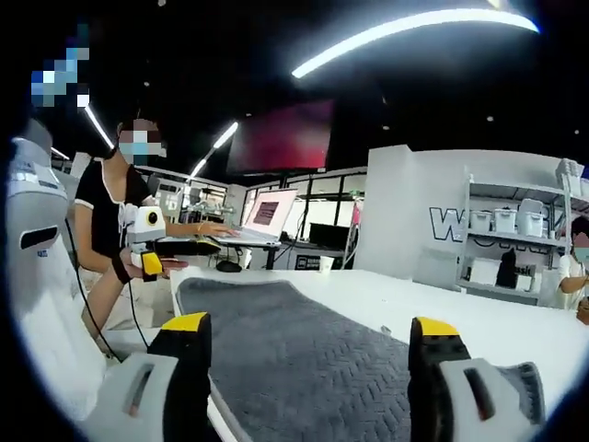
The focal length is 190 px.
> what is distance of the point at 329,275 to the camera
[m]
0.940 metres.
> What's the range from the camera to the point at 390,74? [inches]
58.0 inches or so.
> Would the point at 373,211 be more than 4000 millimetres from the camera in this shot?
No
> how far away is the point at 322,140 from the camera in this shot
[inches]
Estimated at 27.3 inches.
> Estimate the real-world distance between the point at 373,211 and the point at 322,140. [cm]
Close to 240.6 centimetres.
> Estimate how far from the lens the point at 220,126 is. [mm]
3103 millimetres.
